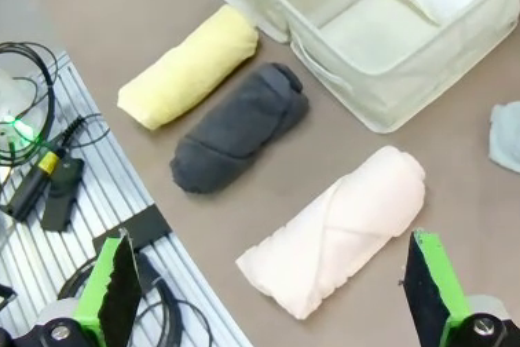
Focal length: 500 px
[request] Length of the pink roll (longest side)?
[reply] ~21.9 centimetres
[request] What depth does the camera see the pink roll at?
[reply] ~50.6 centimetres
